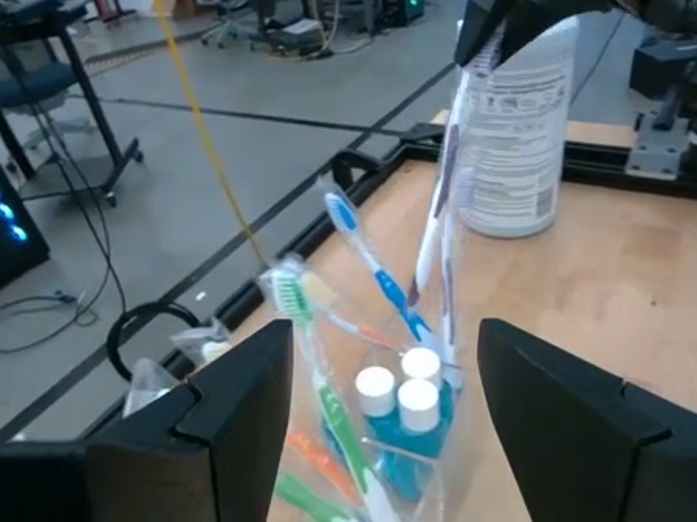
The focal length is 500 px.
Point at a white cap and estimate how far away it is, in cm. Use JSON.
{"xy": [417, 391], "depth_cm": 28.2}
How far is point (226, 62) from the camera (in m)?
4.62
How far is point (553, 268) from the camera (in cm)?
48.8
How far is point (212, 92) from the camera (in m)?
3.93
